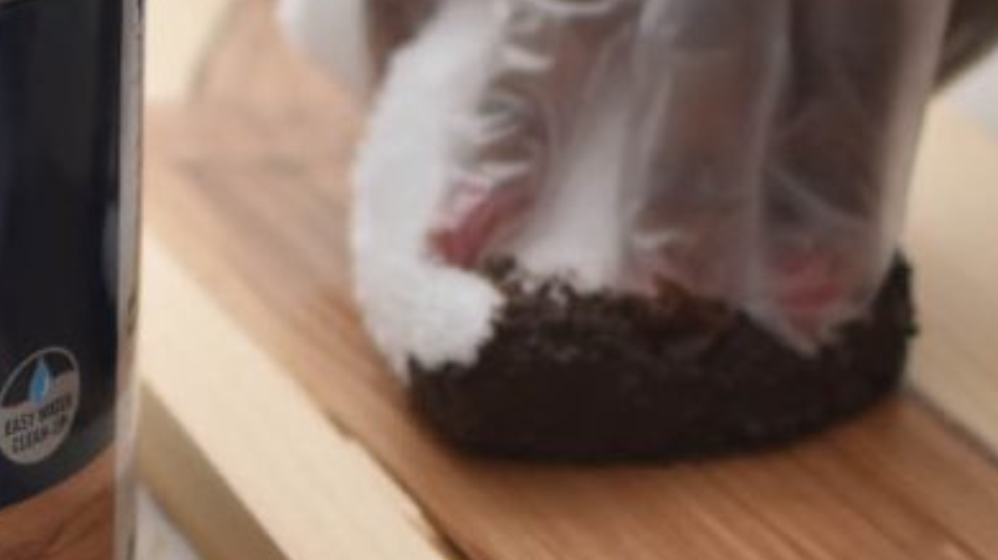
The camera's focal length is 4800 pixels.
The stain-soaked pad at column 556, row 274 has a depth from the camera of 75.9 centimeters.
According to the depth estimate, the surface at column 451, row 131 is 79.1 centimeters from the camera.
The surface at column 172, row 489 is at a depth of 77.6 centimeters.
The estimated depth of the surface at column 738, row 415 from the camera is 76.7 centimeters.
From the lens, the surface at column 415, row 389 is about 76.8 centimeters away.
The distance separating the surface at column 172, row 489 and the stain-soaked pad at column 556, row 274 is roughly 7.2 centimeters.
